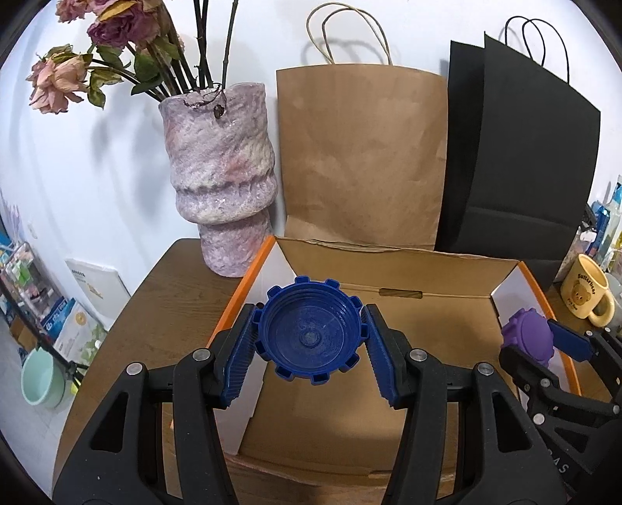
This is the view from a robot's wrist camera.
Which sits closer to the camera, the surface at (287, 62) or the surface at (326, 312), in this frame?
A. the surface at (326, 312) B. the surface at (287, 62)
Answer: A
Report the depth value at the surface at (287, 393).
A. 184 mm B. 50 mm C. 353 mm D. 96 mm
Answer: A
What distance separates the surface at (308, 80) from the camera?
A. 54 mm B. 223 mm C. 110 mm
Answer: B
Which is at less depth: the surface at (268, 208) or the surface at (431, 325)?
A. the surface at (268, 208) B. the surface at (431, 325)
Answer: B
